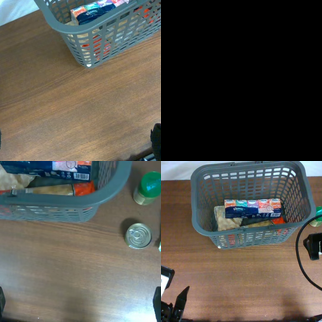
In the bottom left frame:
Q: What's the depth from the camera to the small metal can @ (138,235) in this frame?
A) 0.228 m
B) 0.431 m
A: B) 0.431 m
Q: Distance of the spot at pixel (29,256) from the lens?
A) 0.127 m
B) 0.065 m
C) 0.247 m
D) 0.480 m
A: D) 0.480 m
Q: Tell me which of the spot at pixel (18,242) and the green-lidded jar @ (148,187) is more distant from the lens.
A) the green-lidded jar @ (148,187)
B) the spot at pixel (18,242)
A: B) the spot at pixel (18,242)
